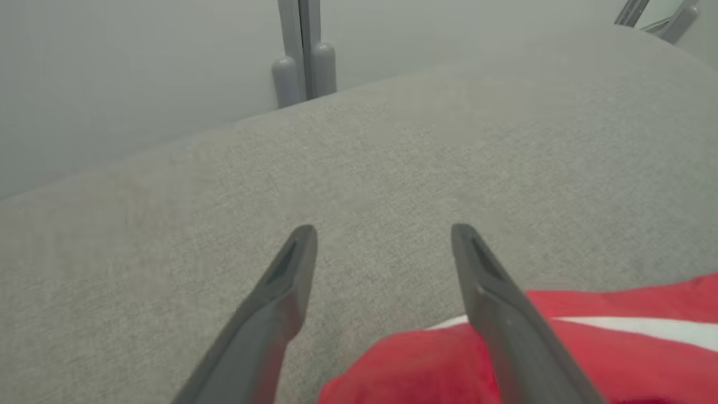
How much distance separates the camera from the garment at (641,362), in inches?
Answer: About 3.6 in from the camera.
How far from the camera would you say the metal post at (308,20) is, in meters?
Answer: Somewhere near 0.540 m.
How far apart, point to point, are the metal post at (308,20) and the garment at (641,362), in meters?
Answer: My estimate is 0.580 m.
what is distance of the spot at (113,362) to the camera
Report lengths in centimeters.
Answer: Close to 16.1 cm.
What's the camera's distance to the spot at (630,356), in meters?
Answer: Somewhere near 0.092 m.
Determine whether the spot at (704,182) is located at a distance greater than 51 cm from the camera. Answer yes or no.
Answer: No.
